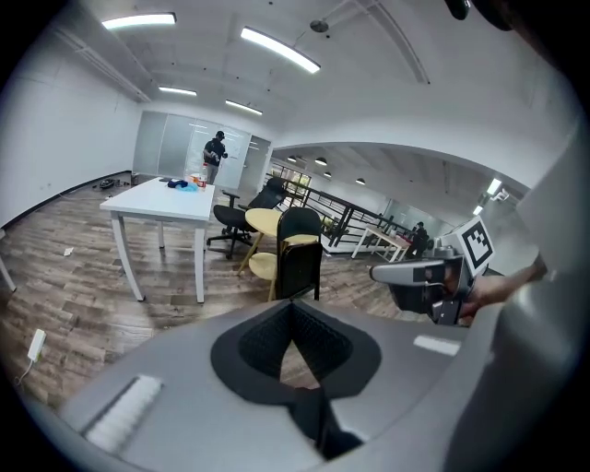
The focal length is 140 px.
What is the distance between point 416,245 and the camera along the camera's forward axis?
124.87 inches

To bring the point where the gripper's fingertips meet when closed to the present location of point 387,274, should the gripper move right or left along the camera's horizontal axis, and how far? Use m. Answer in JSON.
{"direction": "right", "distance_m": 0.123}

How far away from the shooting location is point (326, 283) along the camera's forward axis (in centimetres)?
171.4

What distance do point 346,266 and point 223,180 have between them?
5302mm

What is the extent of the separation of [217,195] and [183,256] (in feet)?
9.717

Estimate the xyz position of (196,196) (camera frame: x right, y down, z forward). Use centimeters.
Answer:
(-65.9, -24.8, 85.6)

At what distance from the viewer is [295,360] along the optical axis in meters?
0.764

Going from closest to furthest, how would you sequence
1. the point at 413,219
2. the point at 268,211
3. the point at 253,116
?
the point at 268,211, the point at 253,116, the point at 413,219

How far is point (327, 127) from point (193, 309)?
13.415 feet

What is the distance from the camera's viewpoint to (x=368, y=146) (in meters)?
2.139

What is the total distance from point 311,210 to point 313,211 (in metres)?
0.032

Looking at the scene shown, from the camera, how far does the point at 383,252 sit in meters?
3.913

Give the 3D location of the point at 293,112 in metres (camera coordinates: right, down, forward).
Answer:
(0.119, -4.536, 4.280)

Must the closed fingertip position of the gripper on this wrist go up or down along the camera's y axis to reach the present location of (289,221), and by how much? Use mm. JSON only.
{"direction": "up", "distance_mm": 115}

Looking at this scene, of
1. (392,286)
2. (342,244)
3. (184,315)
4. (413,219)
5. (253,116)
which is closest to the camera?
(392,286)

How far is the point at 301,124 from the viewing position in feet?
12.629

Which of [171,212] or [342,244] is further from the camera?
[342,244]

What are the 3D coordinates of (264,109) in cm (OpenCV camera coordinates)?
(-100.7, -470.5, 424.2)

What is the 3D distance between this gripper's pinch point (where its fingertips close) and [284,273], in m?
0.739

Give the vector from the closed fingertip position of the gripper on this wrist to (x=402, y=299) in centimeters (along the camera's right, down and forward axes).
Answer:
(17.0, 5.4, 6.3)

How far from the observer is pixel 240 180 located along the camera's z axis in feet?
17.893

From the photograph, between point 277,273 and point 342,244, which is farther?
point 342,244

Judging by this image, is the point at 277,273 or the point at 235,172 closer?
the point at 277,273

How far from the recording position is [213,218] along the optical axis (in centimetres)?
234.8

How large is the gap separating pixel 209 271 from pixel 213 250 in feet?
1.266

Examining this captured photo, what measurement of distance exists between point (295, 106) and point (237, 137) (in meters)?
2.466

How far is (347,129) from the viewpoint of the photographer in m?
2.389
